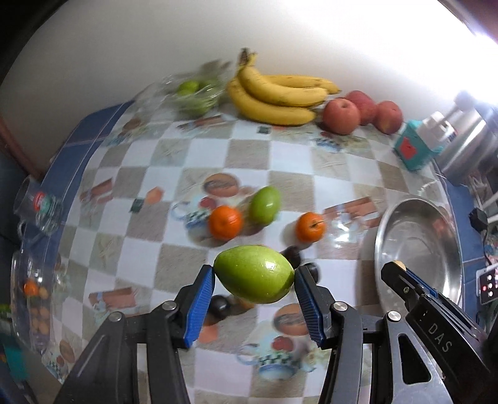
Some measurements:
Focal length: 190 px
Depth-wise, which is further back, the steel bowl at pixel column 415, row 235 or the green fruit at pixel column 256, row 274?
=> the steel bowl
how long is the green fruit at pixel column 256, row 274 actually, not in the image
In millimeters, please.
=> 48 mm
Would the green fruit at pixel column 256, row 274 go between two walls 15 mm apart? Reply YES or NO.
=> NO
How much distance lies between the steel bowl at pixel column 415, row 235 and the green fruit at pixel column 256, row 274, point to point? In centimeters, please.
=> 30.4 cm
